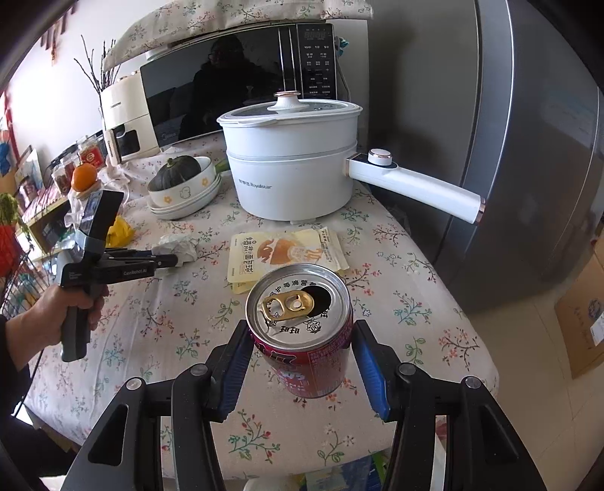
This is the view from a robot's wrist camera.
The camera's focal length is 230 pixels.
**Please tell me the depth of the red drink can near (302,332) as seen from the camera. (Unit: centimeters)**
The red drink can near (302,332) sits about 10.0 centimeters away.

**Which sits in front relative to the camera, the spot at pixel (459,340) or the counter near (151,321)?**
The spot at pixel (459,340) is nearer.

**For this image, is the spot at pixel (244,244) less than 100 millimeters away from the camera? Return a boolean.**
False

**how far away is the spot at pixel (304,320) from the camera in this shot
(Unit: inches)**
Roughly 4.2 inches.

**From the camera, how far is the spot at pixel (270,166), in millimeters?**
The depth is 293 millimeters.

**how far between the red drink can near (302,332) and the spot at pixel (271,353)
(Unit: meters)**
~0.017 meters

